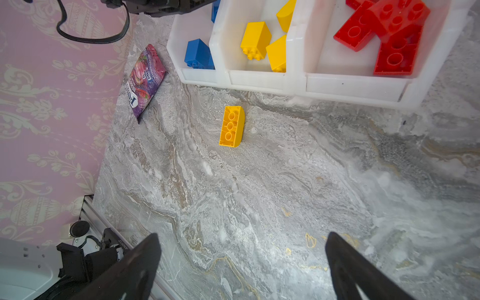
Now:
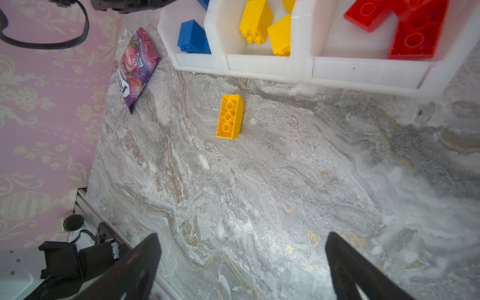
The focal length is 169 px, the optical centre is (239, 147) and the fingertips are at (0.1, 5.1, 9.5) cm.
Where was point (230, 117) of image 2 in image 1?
[232, 127]
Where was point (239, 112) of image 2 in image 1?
[241, 122]
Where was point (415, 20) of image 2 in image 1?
[395, 42]
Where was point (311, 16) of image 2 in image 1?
[303, 39]
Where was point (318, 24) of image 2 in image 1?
[310, 45]
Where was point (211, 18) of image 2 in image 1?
[216, 38]
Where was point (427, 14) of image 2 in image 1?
[405, 37]
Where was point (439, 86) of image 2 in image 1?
[416, 99]
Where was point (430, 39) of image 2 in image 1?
[408, 58]
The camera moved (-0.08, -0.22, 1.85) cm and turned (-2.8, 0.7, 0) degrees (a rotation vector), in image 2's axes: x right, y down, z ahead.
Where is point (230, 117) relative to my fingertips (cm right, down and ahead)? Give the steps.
In image 1: (232, 127)
Lens distortion: small
Corrected for the turn = (232, 127) rotated by (2.8, -0.7, 0) degrees = (230, 119)
Disparity in y = 119 - 117 = 2 px, too small to triangulate
Estimated depth ≈ 26.7 cm
Right of the camera ≈ -1.5 cm
Down from the camera ≈ -4.3 cm
From the fingertips = (right, down, depth) - fingertips = (-1.5, -4.3, 26.7) - (0.1, 5.1, 9.5) = (-1.6, -9.4, 17.2) cm
Is that point where the fingertips would close? no
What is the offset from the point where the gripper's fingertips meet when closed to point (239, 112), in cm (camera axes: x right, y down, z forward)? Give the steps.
In image 1: (241, 122)
Lens distortion: small
Corrected for the turn = (241, 122) rotated by (2.8, -0.7, 0) degrees = (239, 113)
Disparity in y = 113 - 112 = 1 px, too small to triangulate
Estimated depth ≈ 26.0 cm
Right of the camera ≈ -0.1 cm
Down from the camera ≈ -5.0 cm
From the fingertips = (right, down, depth) - fingertips = (-0.1, -5.0, 26.0) - (0.1, 5.1, 9.5) = (-0.2, -10.1, 16.5) cm
Is that point where the fingertips would close? no
